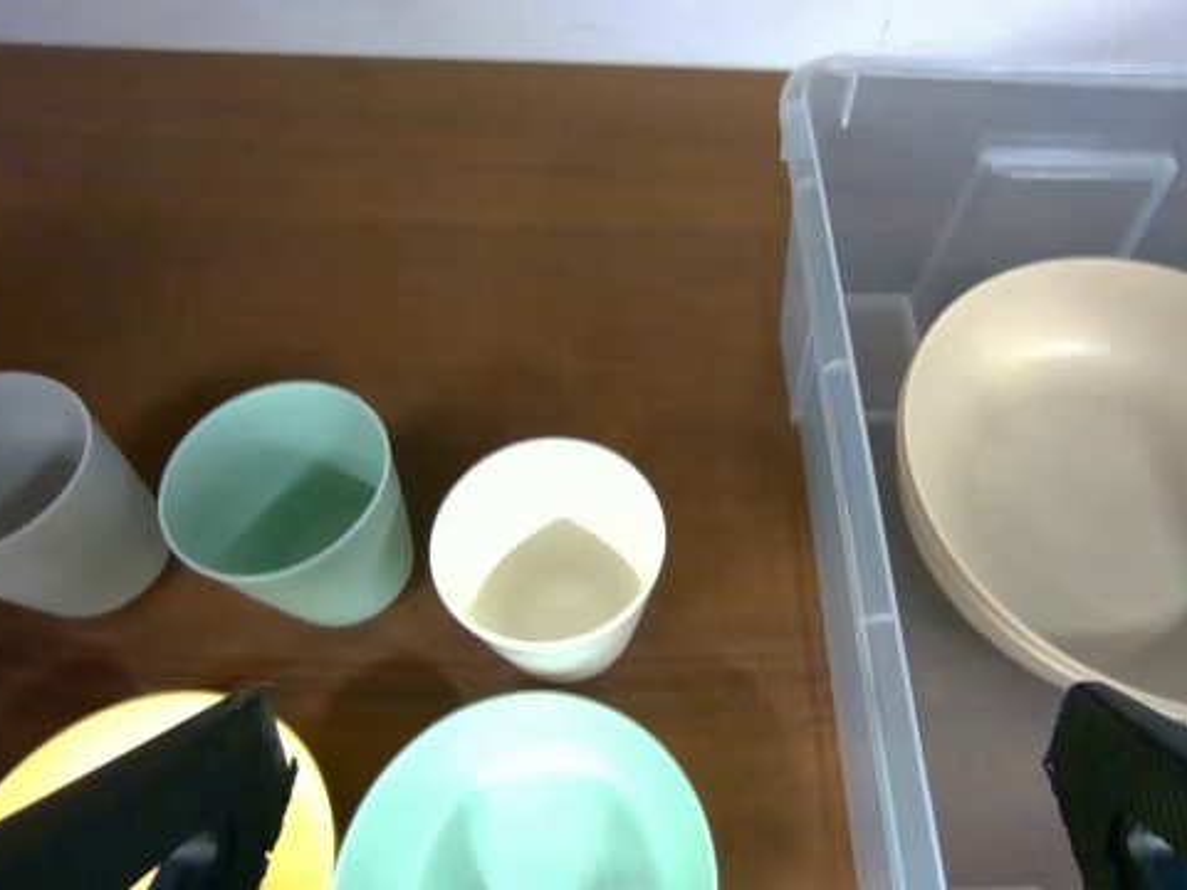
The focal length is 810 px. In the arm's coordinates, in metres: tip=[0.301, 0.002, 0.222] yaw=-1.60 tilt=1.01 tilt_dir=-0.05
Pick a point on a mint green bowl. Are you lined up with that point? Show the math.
Mint green bowl: pixel (535, 799)
Where the gripper would land if it went straight down: (651, 871)
Gap right in the picture ≈ -0.045 m
Gap up in the picture ≈ 0.024 m
Picture right, in the arm's axes = (cos(yaw), sin(yaw)) = (cos(-1.60), sin(-1.60)) = (-0.029, -1.000)
Picture up, in the arm's axes = (-sin(yaw), cos(yaw)) = (1.000, -0.029)
Move = gap right × picture right + gap up × picture up = -0.045 × (-0.029, -1.000) + 0.024 × (1.000, -0.029) = (0.025, 0.044) m
Goal = tip + move = (0.301, 0.002) + (0.025, 0.044) = (0.326, 0.046) m
Distance to move = √(0.025² + 0.044²) = 0.051 m
Lined up (within 0.02 m)? 0.051 ≥ 0.02, so no
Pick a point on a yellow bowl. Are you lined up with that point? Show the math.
Yellow bowl: pixel (107, 733)
Where the gripper would land if it went straight down: (651, 871)
Gap right in the picture ≈ -0.185 m
Gap up in the picture ≈ 0.036 m
Picture right, in the arm's axes = (cos(yaw), sin(yaw)) = (cos(-1.60), sin(-1.60)) = (-0.029, -1.000)
Picture up, in the arm's axes = (-sin(yaw), cos(yaw)) = (1.000, -0.029)
Move = gap right × picture right + gap up × picture up = -0.185 × (-0.029, -1.000) + 0.036 × (1.000, -0.029) = (0.041, 0.184) m
Goal = tip + move = (0.301, 0.002) + (0.041, 0.184) = (0.342, 0.186) m
Distance to move = √(0.041² + 0.184²) = 0.189 m
Lined up (within 0.02 m)? 0.189 ≥ 0.02, so no
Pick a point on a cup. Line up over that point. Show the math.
Cup: pixel (283, 508)
Where the gripper would land if it went straight down: (651, 871)
Gap right in the picture ≈ -0.158 m
Gap up in the picture ≈ 0.131 m
Picture right, in the arm's axes = (cos(yaw), sin(yaw)) = (cos(-1.60), sin(-1.60)) = (-0.029, -1.000)
Picture up, in the arm's axes = (-sin(yaw), cos(yaw)) = (1.000, -0.029)
Move = gap right × picture right + gap up × picture up = -0.158 × (-0.029, -1.000) + 0.131 × (1.000, -0.029) = (0.136, 0.154) m
Goal = tip + move = (0.301, 0.002) + (0.136, 0.154) = (0.437, 0.156) m
Distance to move = √(0.136² + 0.154²) = 0.205 m
Already lined up (within 0.02 m)? 0.205 ≥ 0.02, so no
